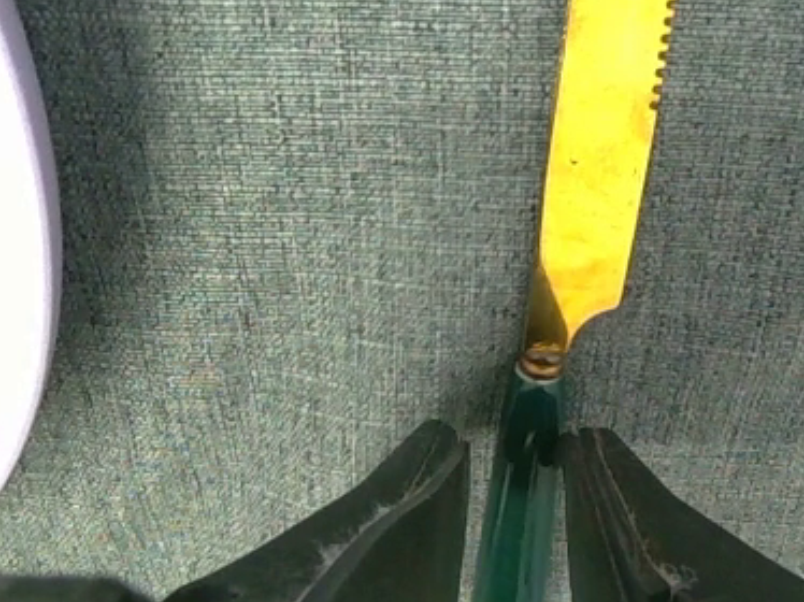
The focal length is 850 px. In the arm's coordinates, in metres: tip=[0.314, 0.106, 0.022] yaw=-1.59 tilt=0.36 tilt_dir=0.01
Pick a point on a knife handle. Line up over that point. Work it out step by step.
Knife handle: at (521, 504)
Going straight down, the gripper lands at: (513, 442)
Error right in the picture ≈ 0.001 m
Error up in the picture ≈ -0.012 m
Picture right, in the arm's axes = (cos(yaw), sin(yaw)) = (cos(-1.59), sin(-1.59)) = (-0.019, -1.000)
Picture up, in the arm's axes = (-sin(yaw), cos(yaw)) = (1.000, -0.019)
Move = error right * picture right + error up * picture up = 0.001 * (-0.019, -1.000) + (-0.012) * (1.000, -0.019) = (-0.012, -0.001) m
Target = tip + move = (0.314, 0.106) + (-0.012, -0.001) = (0.302, 0.105) m
Length of the move = sqrt((-0.012)^2 + (-0.001)^2) = 0.012 m
Already lined up (within 0.02 m)? 0.012 < 0.02, so yes
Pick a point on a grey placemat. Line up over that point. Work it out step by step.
Grey placemat: at (297, 26)
Going straight down, the gripper lands at: (513, 442)
Error right in the picture ≈ -0.031 m
Error up in the picture ≈ 0.069 m
Picture right, in the arm's axes = (cos(yaw), sin(yaw)) = (cos(-1.59), sin(-1.59)) = (-0.019, -1.000)
Picture up, in the arm's axes = (-sin(yaw), cos(yaw)) = (1.000, -0.019)
Move = error right * picture right + error up * picture up = -0.031 * (-0.019, -1.000) + 0.069 * (1.000, -0.019) = (0.070, 0.030) m
Target = tip + move = (0.314, 0.106) + (0.070, 0.030) = (0.384, 0.136) m
Length of the move = sqrt(0.070^2 + 0.030^2) = 0.076 m
Already lined up (within 0.02 m)? 0.076 >= 0.02, so no
